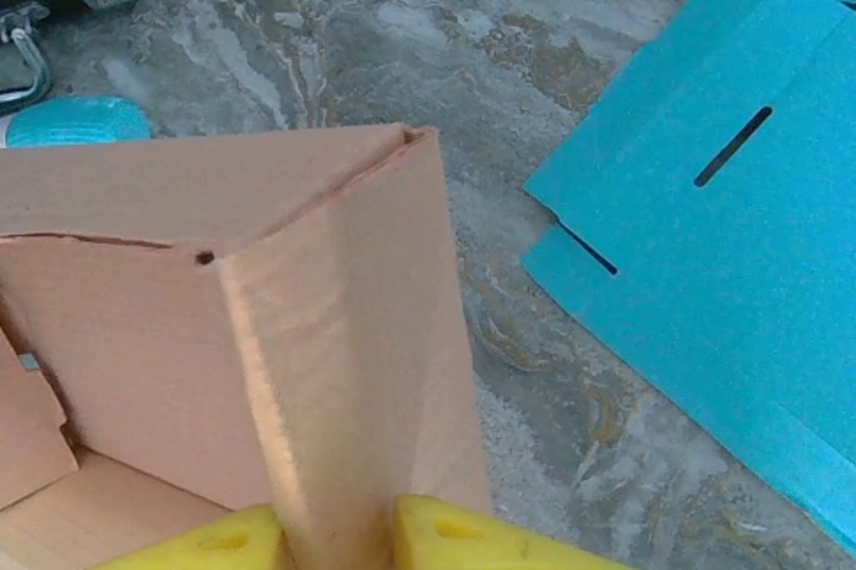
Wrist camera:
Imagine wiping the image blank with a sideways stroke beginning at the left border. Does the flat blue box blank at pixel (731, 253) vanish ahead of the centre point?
No.
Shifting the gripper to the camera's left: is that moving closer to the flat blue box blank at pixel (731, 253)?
No.
